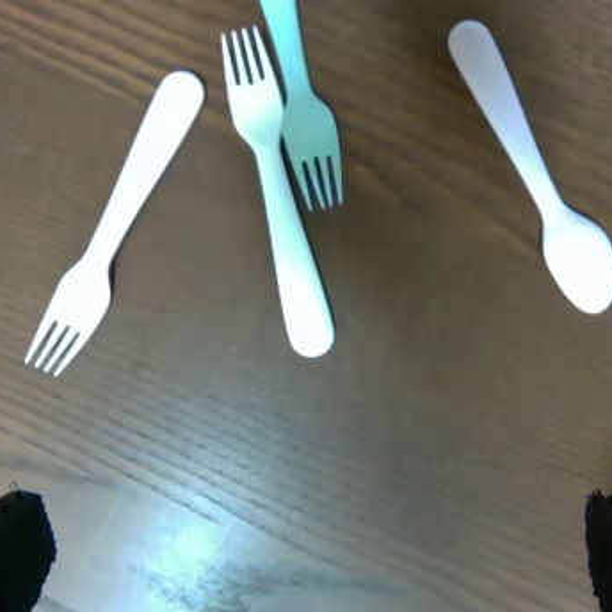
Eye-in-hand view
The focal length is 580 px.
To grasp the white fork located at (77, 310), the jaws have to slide left.
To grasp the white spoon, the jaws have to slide right.
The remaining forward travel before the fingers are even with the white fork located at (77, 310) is 18.6 cm.
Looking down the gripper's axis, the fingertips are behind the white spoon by 20.2 cm.
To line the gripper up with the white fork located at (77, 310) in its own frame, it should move 11.5 cm left and 4.8 cm down.
